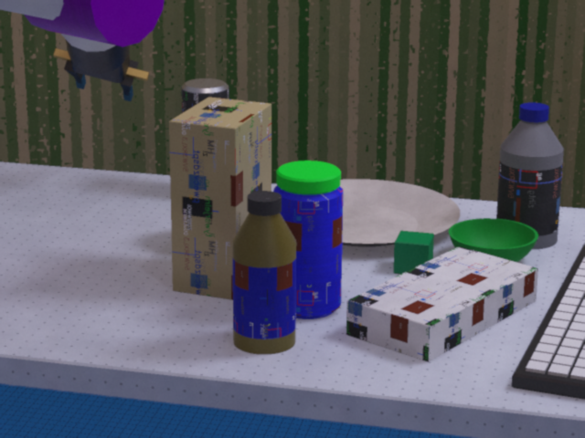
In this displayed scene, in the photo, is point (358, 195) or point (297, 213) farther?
point (358, 195)

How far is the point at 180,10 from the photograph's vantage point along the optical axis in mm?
3830

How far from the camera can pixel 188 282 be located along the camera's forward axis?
147.7 cm

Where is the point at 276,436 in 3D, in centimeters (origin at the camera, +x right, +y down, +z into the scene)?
(-3.3, 45.4, 317.2)

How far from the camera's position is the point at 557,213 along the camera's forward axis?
1603mm

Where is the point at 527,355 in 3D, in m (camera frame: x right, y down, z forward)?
(0.204, 0.118, 1.318)

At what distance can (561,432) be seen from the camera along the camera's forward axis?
124.6cm

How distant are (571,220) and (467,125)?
241.5 cm

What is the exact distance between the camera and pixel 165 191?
1.77 meters

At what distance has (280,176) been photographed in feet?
4.56

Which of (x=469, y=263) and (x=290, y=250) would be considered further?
(x=469, y=263)

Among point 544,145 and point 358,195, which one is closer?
point 544,145

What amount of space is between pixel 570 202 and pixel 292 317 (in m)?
2.97

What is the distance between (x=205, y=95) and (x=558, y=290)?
458 millimetres

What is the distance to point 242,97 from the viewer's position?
3.94m

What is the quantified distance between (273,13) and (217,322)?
8.335ft

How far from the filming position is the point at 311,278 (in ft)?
4.61
